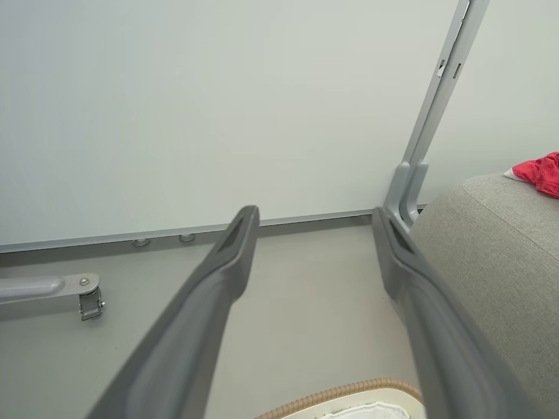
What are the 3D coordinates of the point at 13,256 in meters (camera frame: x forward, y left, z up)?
(0.668, 0.598, -0.107)

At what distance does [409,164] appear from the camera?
743mm

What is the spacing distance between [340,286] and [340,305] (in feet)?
0.168

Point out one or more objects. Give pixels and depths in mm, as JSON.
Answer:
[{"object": "grey upright post", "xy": [428, 116], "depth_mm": 685}, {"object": "seat", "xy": [517, 279], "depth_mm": 364}]

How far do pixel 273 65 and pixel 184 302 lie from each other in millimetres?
534

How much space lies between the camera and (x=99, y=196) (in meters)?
0.582

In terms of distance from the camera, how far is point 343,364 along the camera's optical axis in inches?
21.03

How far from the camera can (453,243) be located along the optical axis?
45.8 centimetres

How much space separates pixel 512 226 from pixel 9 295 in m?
0.825

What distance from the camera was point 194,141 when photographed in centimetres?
56.4

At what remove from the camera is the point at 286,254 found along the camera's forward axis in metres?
0.750

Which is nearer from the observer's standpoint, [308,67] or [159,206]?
[308,67]

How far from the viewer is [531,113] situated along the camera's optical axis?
76.6 centimetres

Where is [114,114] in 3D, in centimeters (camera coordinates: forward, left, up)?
(50.0, 28.1, 16.3)

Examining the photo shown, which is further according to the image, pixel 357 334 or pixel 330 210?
pixel 330 210

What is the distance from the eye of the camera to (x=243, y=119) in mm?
564

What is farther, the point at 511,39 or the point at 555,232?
the point at 511,39

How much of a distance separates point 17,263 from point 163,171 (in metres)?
0.404
